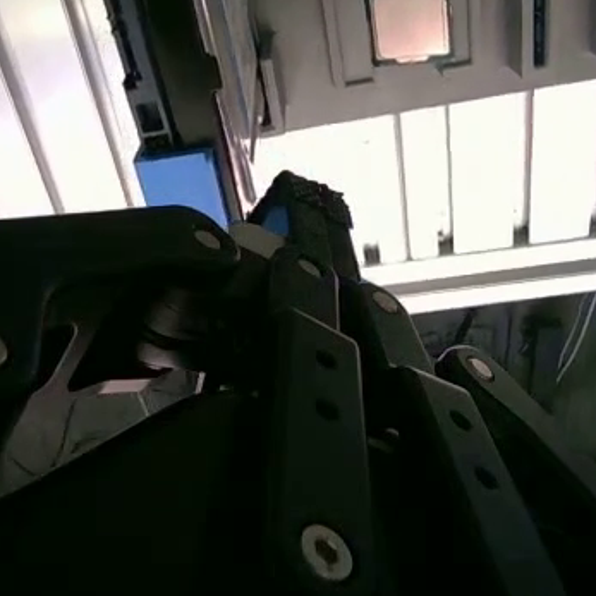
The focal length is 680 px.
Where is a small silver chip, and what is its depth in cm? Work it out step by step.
Position in the image: (411, 7)
Edge pixels: (372, 24), (446, 20)
Apparent span = sqrt((446 - 372)^2 + (24 - 20)^2) = 74 px
True span: about 3.1 cm
Depth = focal length * true span / apparent span = 680 * 3.1 / 74 = 28.5 cm
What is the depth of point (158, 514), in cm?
6.9
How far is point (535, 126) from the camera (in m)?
0.33
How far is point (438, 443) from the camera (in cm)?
8.7
